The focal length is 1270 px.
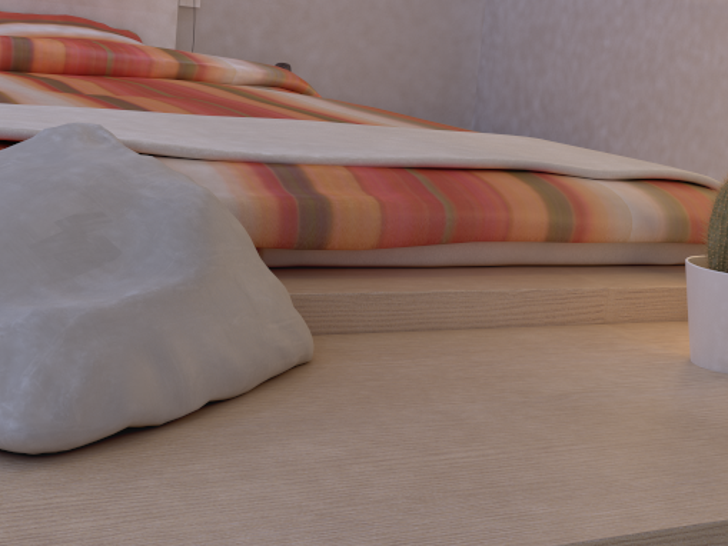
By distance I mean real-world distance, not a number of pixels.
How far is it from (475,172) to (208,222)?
64 centimetres

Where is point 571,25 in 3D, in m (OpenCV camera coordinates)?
(0.76, -0.91, 4.58)

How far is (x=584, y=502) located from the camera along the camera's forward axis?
110cm

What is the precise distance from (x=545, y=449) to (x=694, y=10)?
307 cm

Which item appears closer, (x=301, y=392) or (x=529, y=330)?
(x=301, y=392)

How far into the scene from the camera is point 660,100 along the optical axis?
4.14m

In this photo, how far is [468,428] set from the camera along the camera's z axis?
4.20 feet

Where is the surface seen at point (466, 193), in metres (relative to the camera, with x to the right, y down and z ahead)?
(0.15, -0.11, 1.80)

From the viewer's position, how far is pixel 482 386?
4.70 feet

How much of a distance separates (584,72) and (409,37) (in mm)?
792

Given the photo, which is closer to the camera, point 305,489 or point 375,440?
point 305,489

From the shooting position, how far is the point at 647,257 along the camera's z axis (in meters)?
1.99

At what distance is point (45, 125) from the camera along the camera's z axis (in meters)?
1.74

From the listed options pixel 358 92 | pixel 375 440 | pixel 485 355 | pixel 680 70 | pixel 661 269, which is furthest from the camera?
pixel 358 92

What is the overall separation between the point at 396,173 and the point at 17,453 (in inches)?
33.2

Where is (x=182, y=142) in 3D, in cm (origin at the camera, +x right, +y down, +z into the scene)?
(-25, -18, 175)

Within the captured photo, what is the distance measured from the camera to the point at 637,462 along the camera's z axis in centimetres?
122

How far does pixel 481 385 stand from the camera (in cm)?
144

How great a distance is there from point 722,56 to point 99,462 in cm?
319

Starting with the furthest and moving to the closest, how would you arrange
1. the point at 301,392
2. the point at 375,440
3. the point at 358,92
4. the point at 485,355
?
1. the point at 358,92
2. the point at 485,355
3. the point at 301,392
4. the point at 375,440

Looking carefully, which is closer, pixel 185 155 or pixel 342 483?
pixel 342 483

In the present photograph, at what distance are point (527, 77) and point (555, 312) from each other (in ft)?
10.5

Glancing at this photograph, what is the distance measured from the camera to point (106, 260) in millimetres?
1302
